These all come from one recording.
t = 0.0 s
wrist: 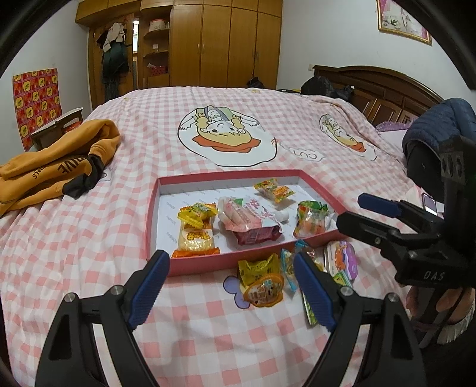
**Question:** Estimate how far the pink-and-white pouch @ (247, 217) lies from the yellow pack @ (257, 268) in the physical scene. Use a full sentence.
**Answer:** The actual distance between the yellow pack @ (257, 268) and the pink-and-white pouch @ (247, 217) is close to 5.7 cm.

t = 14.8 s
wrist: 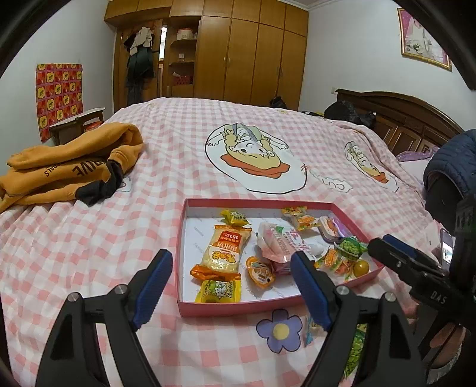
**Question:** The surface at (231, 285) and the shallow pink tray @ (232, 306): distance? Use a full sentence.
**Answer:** The vector from the surface at (231, 285) to the shallow pink tray @ (232, 306) has a length of 2.6 cm.

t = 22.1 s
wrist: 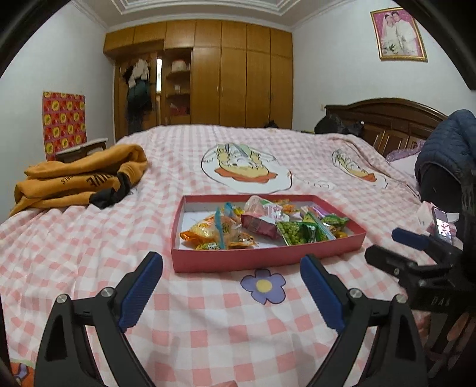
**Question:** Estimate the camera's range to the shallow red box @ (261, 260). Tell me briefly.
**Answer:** The depth of the shallow red box @ (261, 260) is 19.7 cm.

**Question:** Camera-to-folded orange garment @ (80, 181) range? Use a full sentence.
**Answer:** The folded orange garment @ (80, 181) has a depth from the camera of 34.4 cm.

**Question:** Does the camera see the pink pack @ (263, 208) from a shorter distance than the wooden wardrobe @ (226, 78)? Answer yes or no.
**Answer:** yes

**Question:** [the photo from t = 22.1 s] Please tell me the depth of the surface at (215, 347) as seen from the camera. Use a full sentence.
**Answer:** Seen from the camera, the surface at (215, 347) lies at a depth of 11.7 cm.

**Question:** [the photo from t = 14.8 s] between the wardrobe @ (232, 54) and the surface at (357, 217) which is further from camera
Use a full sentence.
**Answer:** Given the wardrobe @ (232, 54) and the surface at (357, 217), the farther one from the lens is the wardrobe @ (232, 54).

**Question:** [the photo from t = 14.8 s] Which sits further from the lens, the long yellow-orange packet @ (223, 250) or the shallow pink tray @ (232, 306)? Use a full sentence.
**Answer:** Measured from the camera, the farther of the shallow pink tray @ (232, 306) and the long yellow-orange packet @ (223, 250) is the long yellow-orange packet.

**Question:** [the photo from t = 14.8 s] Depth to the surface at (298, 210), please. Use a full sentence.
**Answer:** The distance from the camera to the surface at (298, 210) comes out to 29.9 cm.

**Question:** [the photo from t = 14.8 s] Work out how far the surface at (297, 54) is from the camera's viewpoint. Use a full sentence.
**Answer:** From where the picture was taken, the surface at (297, 54) is about 197.1 cm away.

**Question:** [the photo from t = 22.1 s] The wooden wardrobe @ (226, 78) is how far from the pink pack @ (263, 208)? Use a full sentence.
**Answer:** The 3D distance between the pink pack @ (263, 208) and the wooden wardrobe @ (226, 78) comes to 271.8 cm.

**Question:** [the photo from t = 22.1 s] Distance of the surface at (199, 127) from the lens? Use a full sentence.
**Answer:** The z-distance from the camera to the surface at (199, 127) is 78.7 cm.

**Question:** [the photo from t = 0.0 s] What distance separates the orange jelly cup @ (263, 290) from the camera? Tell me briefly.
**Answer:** The orange jelly cup @ (263, 290) sits 16.7 cm from the camera.

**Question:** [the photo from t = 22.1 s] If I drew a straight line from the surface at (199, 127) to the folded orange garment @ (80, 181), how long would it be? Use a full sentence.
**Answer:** The distance of the surface at (199, 127) from the folded orange garment @ (80, 181) is about 58.5 cm.

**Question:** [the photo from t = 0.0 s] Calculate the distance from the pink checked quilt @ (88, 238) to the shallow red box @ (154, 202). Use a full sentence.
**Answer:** As the crow flies, the pink checked quilt @ (88, 238) to the shallow red box @ (154, 202) is 11.3 cm.

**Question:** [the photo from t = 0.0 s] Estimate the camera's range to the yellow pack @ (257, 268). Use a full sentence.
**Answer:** From the lens, the yellow pack @ (257, 268) is about 17.9 cm away.

